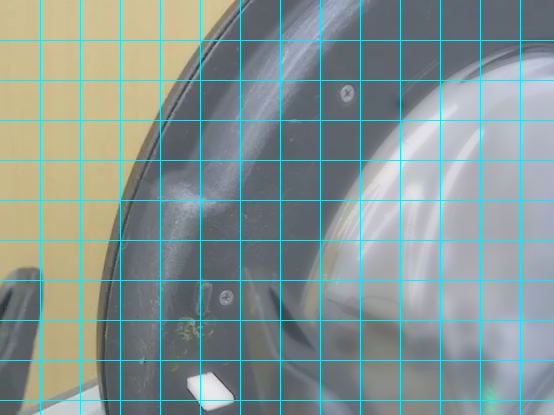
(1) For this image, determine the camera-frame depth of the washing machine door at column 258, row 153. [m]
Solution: ~0.232 m.
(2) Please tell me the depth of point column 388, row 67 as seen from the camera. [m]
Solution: ~0.262 m.
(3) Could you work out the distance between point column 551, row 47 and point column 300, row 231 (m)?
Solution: ~0.184 m.
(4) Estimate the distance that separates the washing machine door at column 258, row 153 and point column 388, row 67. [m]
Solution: ~0.078 m.
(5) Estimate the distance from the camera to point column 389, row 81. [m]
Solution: ~0.264 m.
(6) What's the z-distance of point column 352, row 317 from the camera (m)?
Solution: ~0.253 m.
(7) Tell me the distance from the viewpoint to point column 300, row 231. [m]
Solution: ~0.252 m.
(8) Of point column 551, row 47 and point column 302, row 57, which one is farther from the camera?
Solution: Point column 551, row 47.
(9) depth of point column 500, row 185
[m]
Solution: ~0.272 m.
